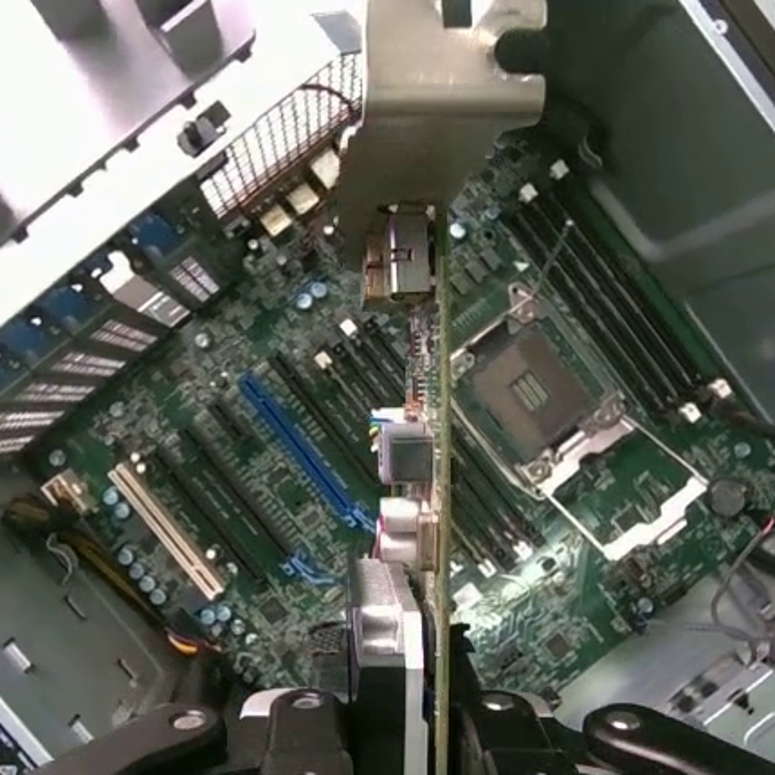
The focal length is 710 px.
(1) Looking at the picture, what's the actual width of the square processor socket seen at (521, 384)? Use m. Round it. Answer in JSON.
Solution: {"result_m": 0.07}
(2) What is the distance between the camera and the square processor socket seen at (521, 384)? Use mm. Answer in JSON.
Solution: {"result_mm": 384}
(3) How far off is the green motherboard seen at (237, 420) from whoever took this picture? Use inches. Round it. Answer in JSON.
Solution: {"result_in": 15}
